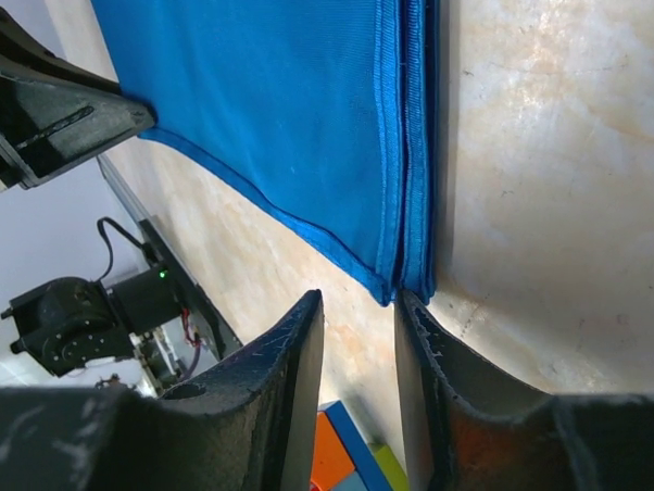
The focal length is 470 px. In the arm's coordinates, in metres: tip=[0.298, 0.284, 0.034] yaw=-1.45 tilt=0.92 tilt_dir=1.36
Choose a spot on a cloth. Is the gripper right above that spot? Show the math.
Cloth: pixel (277, 59)
Where the gripper would land: (386, 283)
Offset right in the picture ≈ -0.062 m
Offset up in the picture ≈ 0.059 m
Picture right, in the arm's axes = (cos(yaw), sin(yaw)) = (cos(-1.45), sin(-1.45)) = (0.121, -0.993)
Picture up, in the arm's axes = (-sin(yaw), cos(yaw)) = (0.993, 0.121)
Move = offset right * picture right + offset up * picture up = -0.062 * (0.121, -0.993) + 0.059 * (0.993, 0.121) = (0.051, 0.069) m
New position = tip + move = (0.298, 0.284) + (0.051, 0.069) = (0.349, 0.353) m
Distance to move = sqrt(0.051^2 + 0.069^2) = 0.086 m
Lined up (within 0.02 m)? 0.086 >= 0.02, so no
